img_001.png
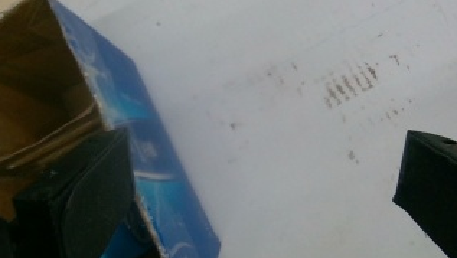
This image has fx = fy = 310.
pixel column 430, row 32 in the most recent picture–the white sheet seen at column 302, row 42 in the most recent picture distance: 16 cm
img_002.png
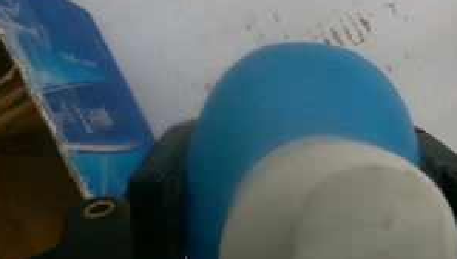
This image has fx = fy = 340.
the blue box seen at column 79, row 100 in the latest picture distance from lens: 24 cm
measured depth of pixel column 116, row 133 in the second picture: 28 cm
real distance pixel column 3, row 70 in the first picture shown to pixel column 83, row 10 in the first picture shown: 15 cm
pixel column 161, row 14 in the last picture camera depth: 36 cm
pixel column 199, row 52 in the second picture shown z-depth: 36 cm
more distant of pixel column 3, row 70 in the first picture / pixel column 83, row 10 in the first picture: pixel column 83, row 10 in the first picture
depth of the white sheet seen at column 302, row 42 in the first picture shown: 38 cm
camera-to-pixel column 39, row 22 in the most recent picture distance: 24 cm
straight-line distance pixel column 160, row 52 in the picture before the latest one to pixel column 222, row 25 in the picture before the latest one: 8 cm
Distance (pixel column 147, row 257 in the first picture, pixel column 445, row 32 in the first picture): 44 cm
